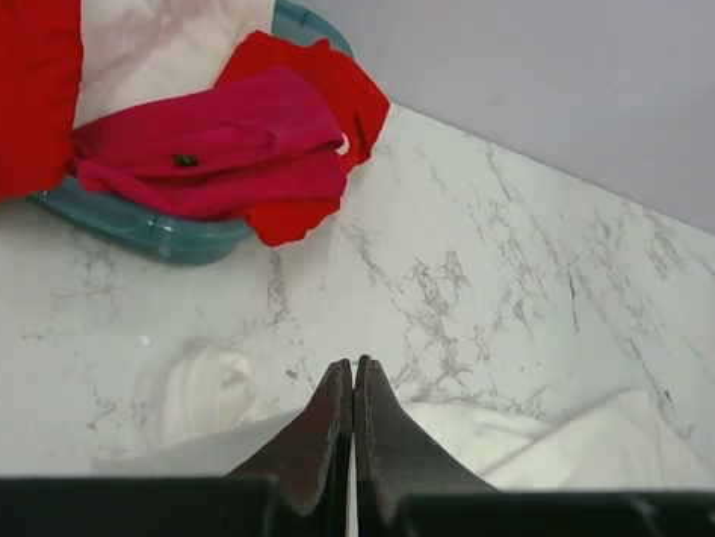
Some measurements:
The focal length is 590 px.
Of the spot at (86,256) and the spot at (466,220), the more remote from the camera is the spot at (466,220).
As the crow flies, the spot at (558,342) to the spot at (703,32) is 0.379 m.
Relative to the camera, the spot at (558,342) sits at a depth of 0.617 m.
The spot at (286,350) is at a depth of 0.498 m.
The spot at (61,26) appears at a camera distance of 0.428 m.
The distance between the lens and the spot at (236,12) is 0.636 m.
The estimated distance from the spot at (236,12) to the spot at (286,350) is 0.371 m.
